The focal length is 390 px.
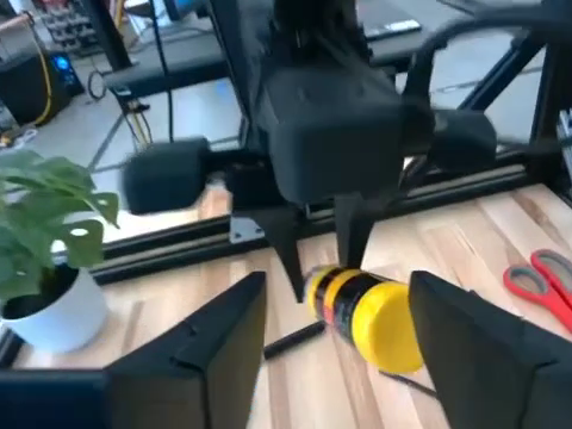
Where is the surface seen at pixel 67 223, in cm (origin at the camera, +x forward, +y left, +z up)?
(39.6, 21.8, -0.9)

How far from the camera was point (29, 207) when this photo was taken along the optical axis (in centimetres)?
38.4

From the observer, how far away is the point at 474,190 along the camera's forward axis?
0.520 m

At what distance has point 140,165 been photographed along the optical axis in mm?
179

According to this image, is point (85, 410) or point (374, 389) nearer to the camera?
point (85, 410)

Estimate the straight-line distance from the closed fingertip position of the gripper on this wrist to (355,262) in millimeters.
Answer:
117

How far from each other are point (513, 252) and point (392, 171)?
384mm

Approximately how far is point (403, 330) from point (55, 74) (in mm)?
4899

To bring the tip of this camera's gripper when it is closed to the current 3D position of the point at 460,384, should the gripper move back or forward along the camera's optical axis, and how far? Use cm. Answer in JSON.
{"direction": "back", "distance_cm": 3.1}

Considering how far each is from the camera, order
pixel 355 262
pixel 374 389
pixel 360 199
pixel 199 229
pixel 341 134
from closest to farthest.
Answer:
pixel 341 134
pixel 360 199
pixel 355 262
pixel 374 389
pixel 199 229

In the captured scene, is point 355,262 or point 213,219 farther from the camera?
point 213,219

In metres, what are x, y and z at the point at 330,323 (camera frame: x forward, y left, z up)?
(0.186, -0.022, -0.053)

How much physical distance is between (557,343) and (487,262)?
420 mm

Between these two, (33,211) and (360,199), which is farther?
(33,211)

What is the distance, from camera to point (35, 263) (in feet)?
1.240

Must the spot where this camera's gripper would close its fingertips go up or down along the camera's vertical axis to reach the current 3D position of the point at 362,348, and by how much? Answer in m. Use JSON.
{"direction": "down", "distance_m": 0.034}

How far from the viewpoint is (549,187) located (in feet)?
1.664

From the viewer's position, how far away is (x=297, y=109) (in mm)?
132

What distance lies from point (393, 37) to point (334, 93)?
91.9 centimetres

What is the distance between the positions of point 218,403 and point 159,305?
47.4 centimetres

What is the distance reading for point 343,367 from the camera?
0.380 metres

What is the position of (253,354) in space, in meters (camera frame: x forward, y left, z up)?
(0.087, 0.007, -0.031)

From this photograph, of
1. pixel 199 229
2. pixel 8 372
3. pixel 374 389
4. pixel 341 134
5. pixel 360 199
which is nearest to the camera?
pixel 8 372

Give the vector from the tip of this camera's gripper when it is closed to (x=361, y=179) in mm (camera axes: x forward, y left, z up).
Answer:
(28, -11, 33)

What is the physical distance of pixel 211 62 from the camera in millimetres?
862

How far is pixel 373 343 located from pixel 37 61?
4.777 metres

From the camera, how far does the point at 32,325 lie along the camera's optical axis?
42.2 centimetres
